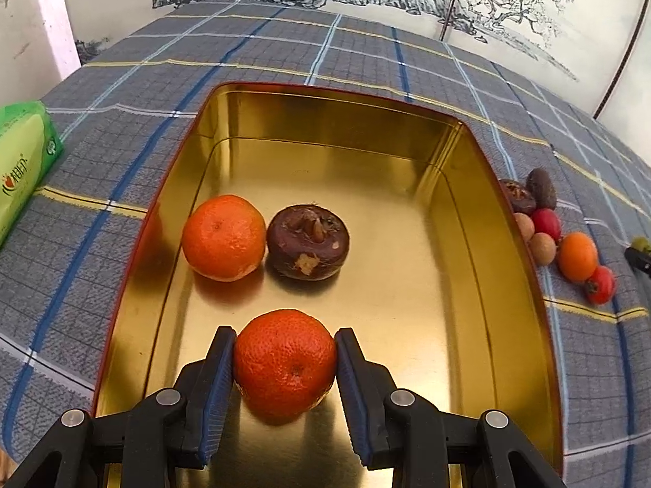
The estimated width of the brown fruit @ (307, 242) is 4.0cm.
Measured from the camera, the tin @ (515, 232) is 13.8cm away.
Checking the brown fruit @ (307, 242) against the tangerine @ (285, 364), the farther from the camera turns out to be the brown fruit.
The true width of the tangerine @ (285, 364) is 3.6cm.
